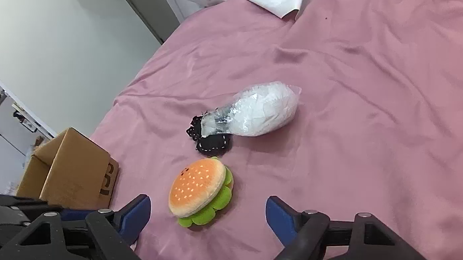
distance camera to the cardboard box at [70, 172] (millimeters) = 274
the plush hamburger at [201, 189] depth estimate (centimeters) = 19.2
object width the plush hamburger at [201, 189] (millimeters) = 58
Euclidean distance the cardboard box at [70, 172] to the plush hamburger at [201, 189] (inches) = 7.3
